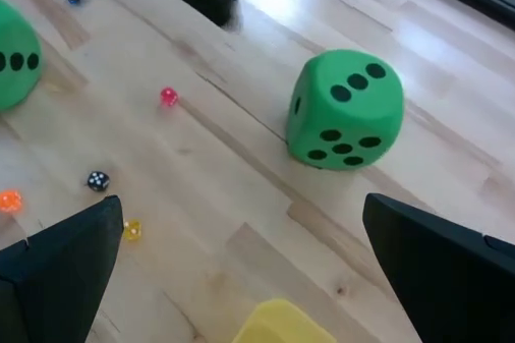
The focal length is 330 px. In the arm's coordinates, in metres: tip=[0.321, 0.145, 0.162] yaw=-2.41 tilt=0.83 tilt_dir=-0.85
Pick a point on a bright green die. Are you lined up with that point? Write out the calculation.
Bright green die: at (346, 113)
Spot straight below the gripper: (231, 281)
Gap right in the picture ≈ 0.085 m
Gap up in the picture ≈ 0.112 m
Picture right, in the arm's axes = (cos(yaw), sin(yaw)) = (cos(-2.41), sin(-2.41)) = (-0.744, -0.668)
Picture up, in the arm's axes = (-sin(yaw), cos(yaw)) = (0.668, -0.744)
Move = gap right × picture right + gap up × picture up = 0.085 × (-0.744, -0.668) + 0.112 × (0.668, -0.744) = (0.012, -0.140) m
Target = tip + move = (0.321, 0.145) + (0.012, -0.140) = (0.333, 0.005) m
Length of the move = √(0.012² + (-0.140)²) = 0.141 m
Lined up (within 0.02 m)? 0.141 ≥ 0.02, so no
